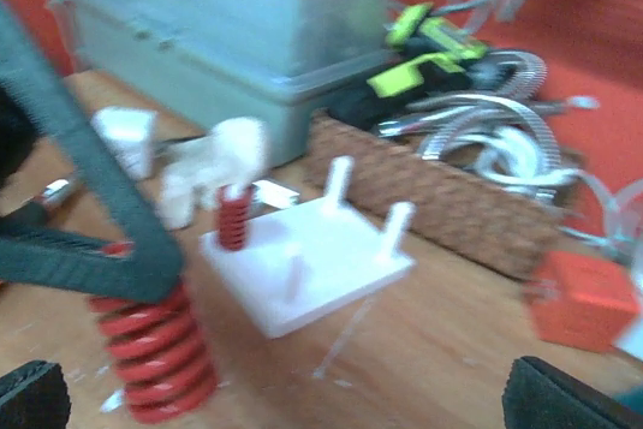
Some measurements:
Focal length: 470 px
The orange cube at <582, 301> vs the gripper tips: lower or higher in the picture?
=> higher
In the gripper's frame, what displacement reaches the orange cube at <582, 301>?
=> 233 millimeters to the right, then 150 millimeters down, then 232 millimeters forward
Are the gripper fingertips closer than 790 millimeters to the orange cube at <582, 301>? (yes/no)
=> yes
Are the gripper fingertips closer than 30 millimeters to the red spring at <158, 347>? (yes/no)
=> no
